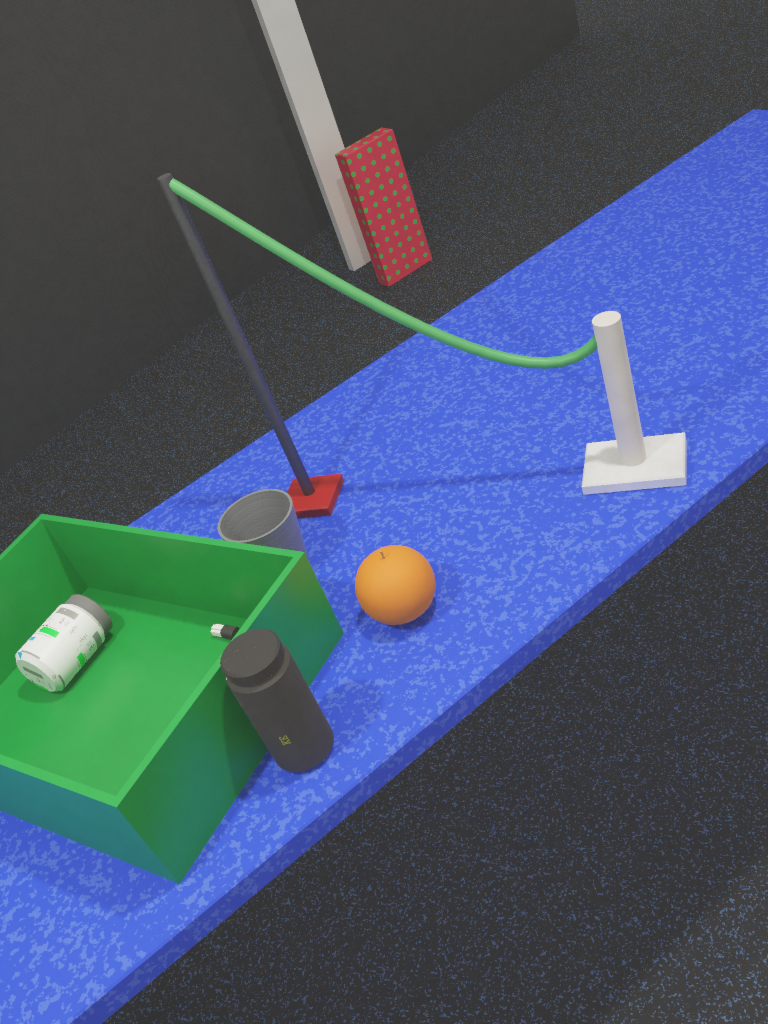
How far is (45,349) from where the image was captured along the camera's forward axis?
3.496 metres

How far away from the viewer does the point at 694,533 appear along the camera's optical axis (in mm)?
2226

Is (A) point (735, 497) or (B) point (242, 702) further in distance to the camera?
(A) point (735, 497)

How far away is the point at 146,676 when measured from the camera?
1.087 meters

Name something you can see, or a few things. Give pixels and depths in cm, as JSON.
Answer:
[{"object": "jar", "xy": [277, 700], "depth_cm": 85.7}]

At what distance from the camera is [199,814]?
0.881 meters

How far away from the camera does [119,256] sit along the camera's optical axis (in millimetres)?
3623

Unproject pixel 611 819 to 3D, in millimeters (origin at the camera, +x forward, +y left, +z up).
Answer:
(1755, -404, -547)

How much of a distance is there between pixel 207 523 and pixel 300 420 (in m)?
0.221

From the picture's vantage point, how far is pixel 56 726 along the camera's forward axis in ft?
3.511

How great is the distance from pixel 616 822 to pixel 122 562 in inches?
41.36

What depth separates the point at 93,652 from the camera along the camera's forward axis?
3.702ft

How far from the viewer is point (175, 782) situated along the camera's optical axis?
85.1 centimetres

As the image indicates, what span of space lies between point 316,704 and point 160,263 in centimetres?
316.1

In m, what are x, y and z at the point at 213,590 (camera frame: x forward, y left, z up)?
(1.099, 0.190, -0.087)

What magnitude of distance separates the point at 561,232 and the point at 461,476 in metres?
2.632

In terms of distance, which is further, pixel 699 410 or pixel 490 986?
pixel 490 986

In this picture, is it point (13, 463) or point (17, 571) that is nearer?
point (17, 571)
